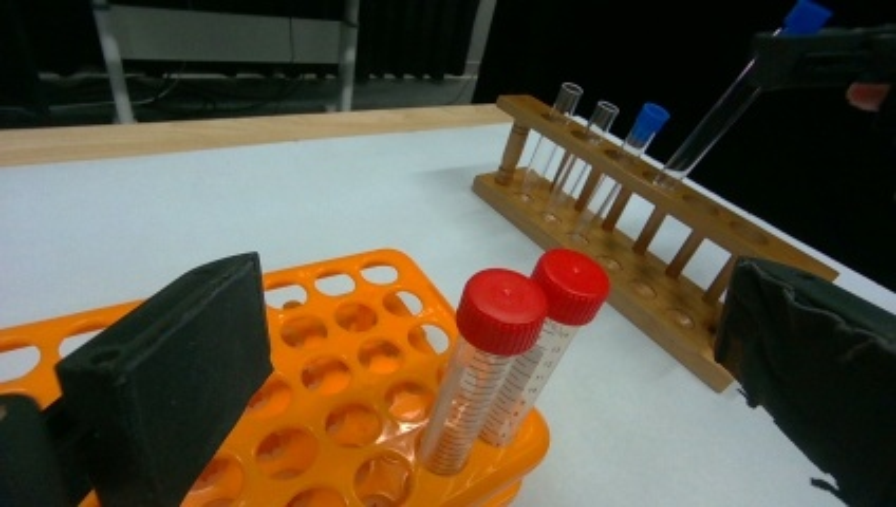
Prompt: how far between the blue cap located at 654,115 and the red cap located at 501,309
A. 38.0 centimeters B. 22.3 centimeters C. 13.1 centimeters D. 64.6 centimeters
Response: B

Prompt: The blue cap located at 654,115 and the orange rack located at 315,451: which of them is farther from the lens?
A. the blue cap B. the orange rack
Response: A

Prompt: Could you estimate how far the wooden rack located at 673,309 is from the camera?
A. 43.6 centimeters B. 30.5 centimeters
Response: B

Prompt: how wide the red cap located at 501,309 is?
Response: 2.0 centimeters

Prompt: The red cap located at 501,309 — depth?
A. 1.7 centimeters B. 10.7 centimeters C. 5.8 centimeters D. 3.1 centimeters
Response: B

